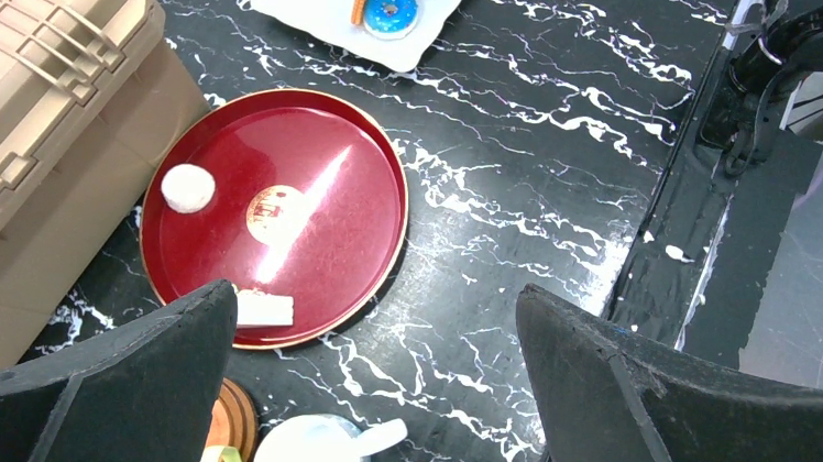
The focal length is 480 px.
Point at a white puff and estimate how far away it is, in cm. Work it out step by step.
Location: (187, 185)
Endpoints: (169, 170), (205, 206)
Apparent size = √((205 − 169)² + (206 − 170)²) = 51 px
True size ≈ 5.6 cm
Depth = focal length × true size / apparent size = 480 × 5.6 / 51 = 52.7 cm
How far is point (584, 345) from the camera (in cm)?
9.9
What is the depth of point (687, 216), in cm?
49.0
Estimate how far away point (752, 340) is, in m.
0.44
